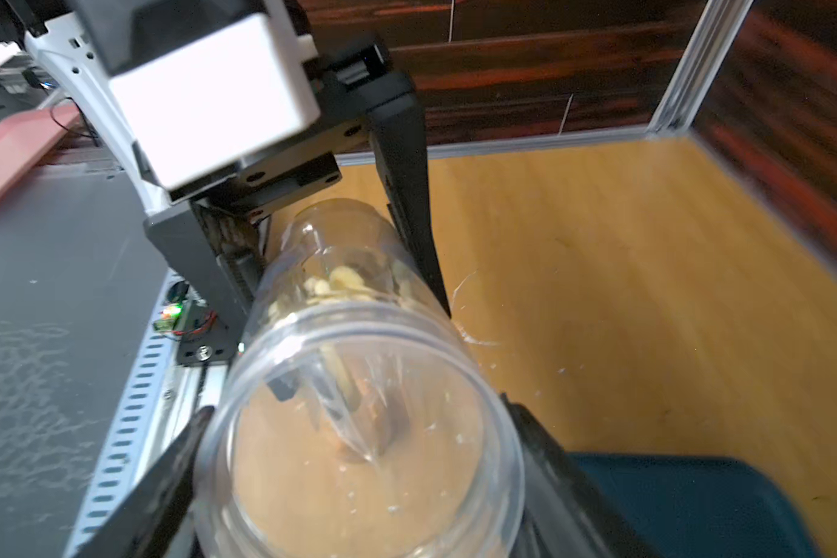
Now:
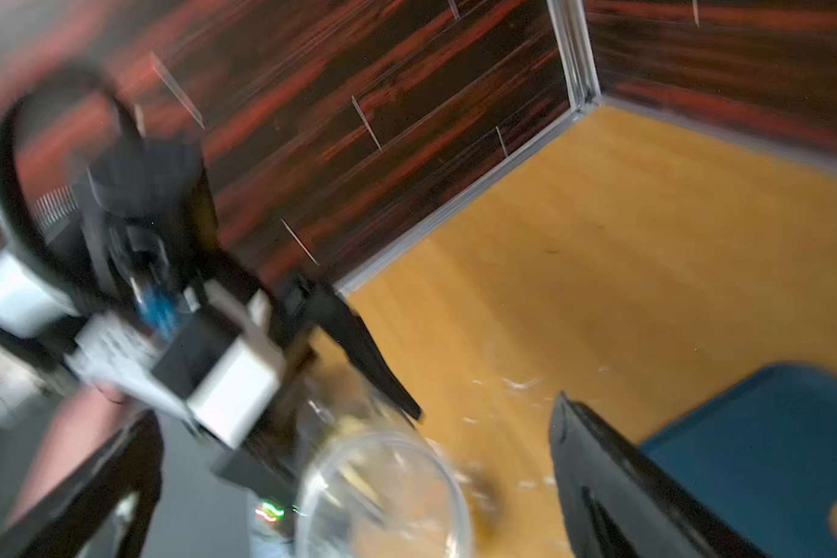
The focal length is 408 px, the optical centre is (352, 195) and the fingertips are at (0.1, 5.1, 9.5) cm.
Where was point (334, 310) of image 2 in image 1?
[407, 108]
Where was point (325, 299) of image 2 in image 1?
[400, 86]
